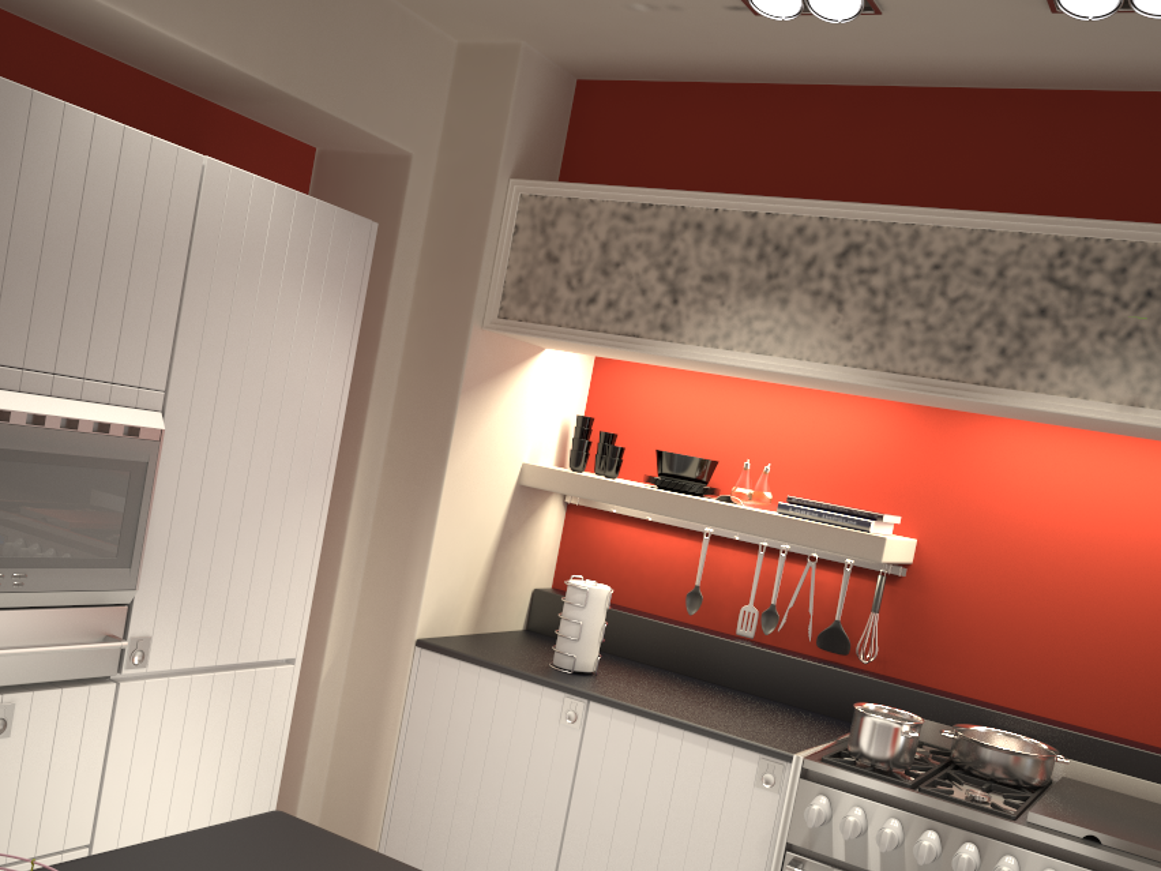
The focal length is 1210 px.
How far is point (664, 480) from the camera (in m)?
4.323
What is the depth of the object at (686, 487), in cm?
433.1
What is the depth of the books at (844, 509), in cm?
400.6
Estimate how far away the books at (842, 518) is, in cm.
399.7
